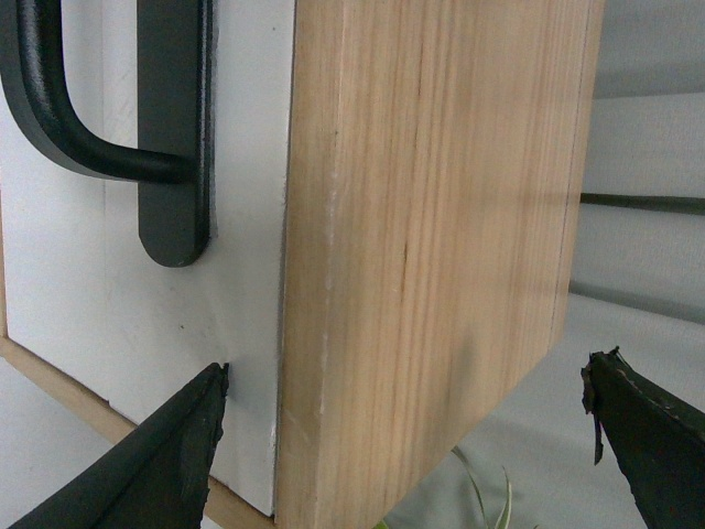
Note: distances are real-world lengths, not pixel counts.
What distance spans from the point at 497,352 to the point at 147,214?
13.6 cm

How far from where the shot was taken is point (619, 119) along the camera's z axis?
299 mm

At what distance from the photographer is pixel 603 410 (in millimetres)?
95

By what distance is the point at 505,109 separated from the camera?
147mm

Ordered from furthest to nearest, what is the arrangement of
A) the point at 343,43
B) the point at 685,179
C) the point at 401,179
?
the point at 685,179
the point at 401,179
the point at 343,43

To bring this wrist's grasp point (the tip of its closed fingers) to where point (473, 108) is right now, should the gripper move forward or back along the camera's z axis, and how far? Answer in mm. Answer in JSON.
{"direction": "forward", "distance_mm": 24}

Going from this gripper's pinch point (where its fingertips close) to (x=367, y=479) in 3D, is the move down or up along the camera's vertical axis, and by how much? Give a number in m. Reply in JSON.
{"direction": "down", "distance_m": 0.028}

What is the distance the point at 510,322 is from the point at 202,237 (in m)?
0.137

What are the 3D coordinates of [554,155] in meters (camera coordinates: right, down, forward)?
(0.098, -0.056, 0.213)

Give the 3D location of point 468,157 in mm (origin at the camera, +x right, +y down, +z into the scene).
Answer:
(34, -33, 127)

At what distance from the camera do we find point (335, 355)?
0.087 metres

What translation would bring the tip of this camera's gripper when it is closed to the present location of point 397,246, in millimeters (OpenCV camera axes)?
(2, -28, 0)

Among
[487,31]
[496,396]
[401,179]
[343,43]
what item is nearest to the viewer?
[343,43]

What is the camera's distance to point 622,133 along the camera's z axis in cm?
29.8

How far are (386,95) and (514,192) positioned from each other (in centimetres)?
9.6

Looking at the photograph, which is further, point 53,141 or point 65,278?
point 65,278

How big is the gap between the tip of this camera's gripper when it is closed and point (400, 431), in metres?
0.025

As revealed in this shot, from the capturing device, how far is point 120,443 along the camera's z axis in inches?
2.89

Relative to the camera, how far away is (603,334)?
327mm

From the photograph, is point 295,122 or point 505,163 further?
point 505,163

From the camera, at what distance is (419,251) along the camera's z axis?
0.359ft

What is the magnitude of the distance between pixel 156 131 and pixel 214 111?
1.8cm

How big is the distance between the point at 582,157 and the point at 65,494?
0.301 meters

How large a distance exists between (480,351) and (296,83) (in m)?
0.116

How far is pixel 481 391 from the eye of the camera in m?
0.167

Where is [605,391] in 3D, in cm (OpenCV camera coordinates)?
(5.5, 2.6, 9.4)

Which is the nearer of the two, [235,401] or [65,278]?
[235,401]
